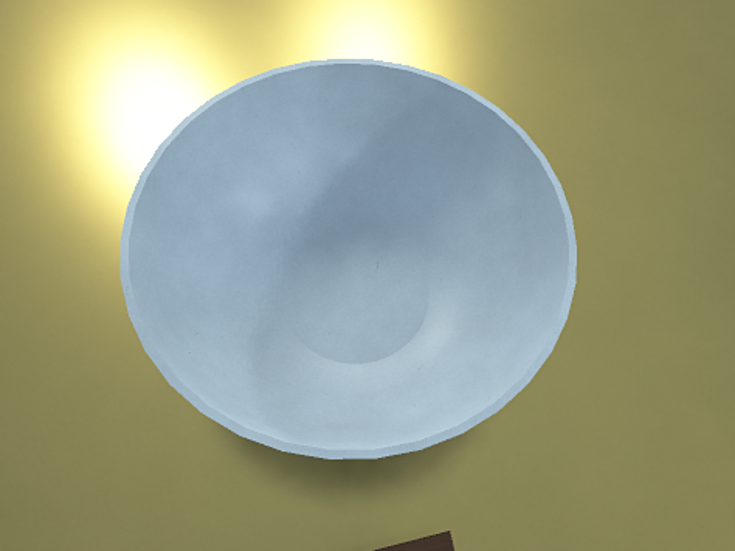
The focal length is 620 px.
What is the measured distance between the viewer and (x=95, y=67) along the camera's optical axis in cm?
35.0

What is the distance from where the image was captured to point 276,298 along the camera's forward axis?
0.943 feet

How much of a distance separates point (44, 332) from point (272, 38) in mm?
200

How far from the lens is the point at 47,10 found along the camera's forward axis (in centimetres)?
36.7

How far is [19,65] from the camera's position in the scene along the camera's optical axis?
349mm

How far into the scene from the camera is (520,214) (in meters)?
0.27

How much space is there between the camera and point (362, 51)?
36.0cm

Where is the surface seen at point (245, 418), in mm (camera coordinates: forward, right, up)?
(222, -43, -50)

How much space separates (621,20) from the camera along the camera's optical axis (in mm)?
377

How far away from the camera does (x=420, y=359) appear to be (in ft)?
0.90

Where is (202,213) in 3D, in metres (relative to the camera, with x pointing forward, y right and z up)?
(0.274, -0.071, 0.027)

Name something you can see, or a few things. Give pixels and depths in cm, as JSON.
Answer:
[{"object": "bowl", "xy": [348, 258], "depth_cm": 29.8}]

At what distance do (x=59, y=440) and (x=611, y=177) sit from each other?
0.29 meters
